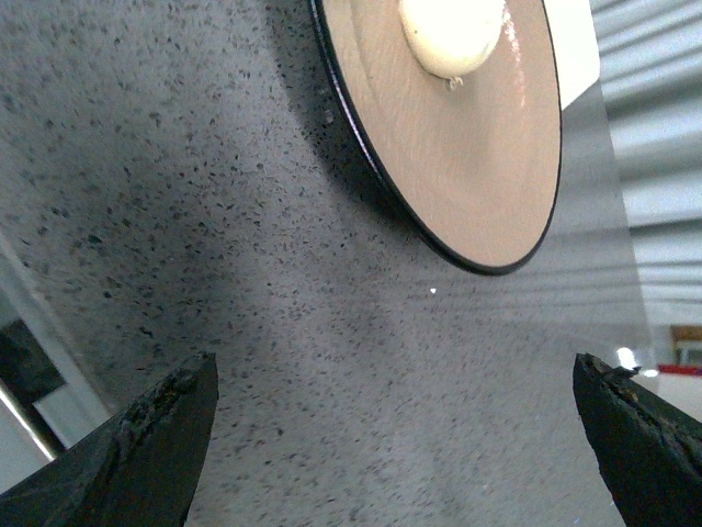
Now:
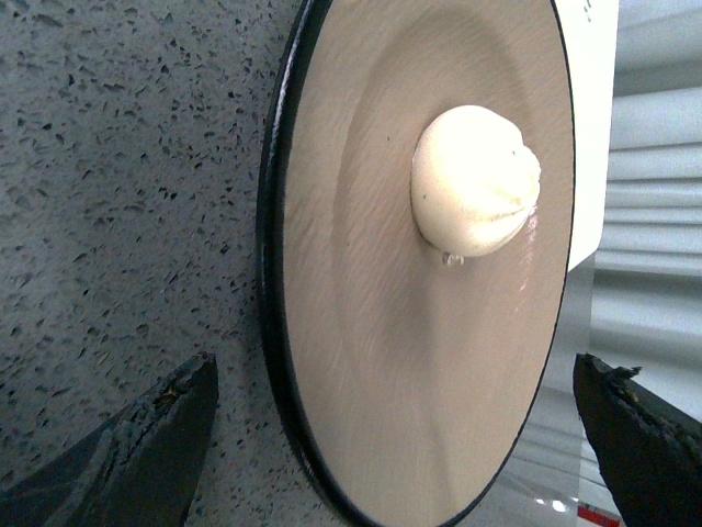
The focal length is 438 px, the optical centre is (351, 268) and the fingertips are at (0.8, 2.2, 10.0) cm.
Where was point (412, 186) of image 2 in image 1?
[404, 26]
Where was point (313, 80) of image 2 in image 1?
out of view
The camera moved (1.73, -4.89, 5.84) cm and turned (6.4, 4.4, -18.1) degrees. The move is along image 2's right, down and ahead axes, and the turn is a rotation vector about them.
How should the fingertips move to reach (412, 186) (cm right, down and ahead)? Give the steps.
Same point in image 1: (404, 26)
Lens distortion: small
Corrected for the turn = (404, 26) rotated by (-6.4, -4.4, 18.1) degrees = (429, 109)
Shift in y = 109 - 186 = -77 px
Pixels from centre = 109 - 268 = -159 px
Depth = (focal length * move down - pixels from centre * move ahead) / shift = (438 * (-4.89) - (-159) * 5.84) / (-77) = (-2141.82 - (-928.56)) / (-77) = -1213.26 / (-77) = 15.8 cm
Right of the camera = (x - centre x) * depth / focal length = (412 - 351) * 15.8 / 438 = 2.2 cm
Down from the camera = (y - centre y) * depth / focal length = (186 - 268) * 15.8 / 438 = -3.0 cm
From the fingertips = (right, down, depth) - fingertips = (2.2, -3.0, 15.8) - (0.8, 2.2, 10.0) = (1.4, -5.2, 5.8) cm
Between the fingers? no
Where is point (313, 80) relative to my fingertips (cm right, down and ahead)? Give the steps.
Same point in image 1: out of view, so can't triangulate
Depth by eye ≈ 8.9 cm
Right of the camera = (x - centre x) * depth / focal length = (313 - 351) * 8.9 / 438 = -0.8 cm
Down from the camera = (y - centre y) * depth / focal length = (80 - 268) * 8.9 / 438 = -3.8 cm
From the fingertips = (right, down, depth) - fingertips = (-0.8, -3.8, 8.9) - (0.8, 2.2, 10.0) = (-1.6, -6.0, -1.1) cm
Between the fingers? no
